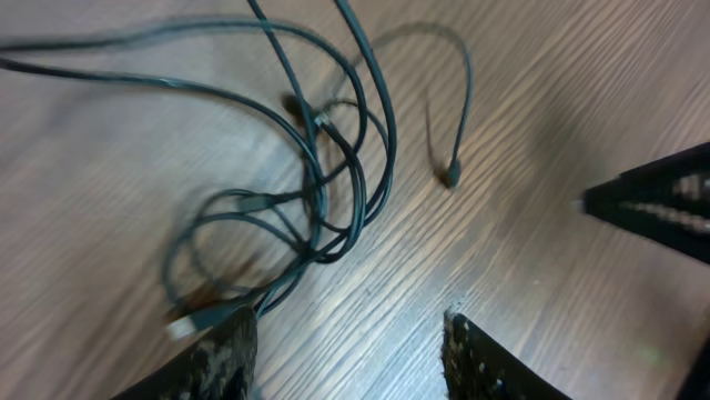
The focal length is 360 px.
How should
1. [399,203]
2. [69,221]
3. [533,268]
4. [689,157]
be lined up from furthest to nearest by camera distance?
[533,268]
[399,203]
[69,221]
[689,157]

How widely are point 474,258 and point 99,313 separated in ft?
0.902

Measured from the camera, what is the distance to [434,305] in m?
0.294

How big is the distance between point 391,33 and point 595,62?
0.220 m

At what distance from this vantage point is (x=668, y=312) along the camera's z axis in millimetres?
380

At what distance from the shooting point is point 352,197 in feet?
0.901

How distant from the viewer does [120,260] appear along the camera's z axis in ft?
0.744

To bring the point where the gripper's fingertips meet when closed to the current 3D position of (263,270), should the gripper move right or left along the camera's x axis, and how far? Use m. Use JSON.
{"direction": "left", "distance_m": 0.064}

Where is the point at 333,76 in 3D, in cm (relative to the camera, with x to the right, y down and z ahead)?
(-1.7, -9.4, 27.2)

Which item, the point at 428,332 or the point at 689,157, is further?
the point at 428,332

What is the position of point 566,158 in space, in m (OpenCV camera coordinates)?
(0.200, -0.040, 0.341)

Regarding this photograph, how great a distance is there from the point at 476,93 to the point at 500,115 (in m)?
0.030

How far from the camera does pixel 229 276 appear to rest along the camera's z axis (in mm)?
247

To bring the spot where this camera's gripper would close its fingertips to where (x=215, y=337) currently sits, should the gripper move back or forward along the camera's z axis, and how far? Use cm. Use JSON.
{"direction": "back", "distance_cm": 2.1}

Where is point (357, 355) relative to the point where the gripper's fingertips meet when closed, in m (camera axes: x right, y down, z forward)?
(0.002, 0.083, 0.178)

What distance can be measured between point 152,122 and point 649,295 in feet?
1.586

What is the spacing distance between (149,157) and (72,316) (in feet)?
0.352

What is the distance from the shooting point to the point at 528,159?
12.87 inches

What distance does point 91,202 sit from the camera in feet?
0.731

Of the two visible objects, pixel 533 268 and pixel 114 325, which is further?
pixel 533 268

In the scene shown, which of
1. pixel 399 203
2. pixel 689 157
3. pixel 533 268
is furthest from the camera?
pixel 533 268

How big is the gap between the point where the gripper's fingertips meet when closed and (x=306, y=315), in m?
0.178

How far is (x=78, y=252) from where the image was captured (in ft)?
0.722

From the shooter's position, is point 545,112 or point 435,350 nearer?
point 435,350

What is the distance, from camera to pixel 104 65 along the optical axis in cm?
22.6

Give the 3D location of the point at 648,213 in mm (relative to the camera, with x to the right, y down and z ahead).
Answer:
(165, 7, 201)

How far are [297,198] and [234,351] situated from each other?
0.189 m
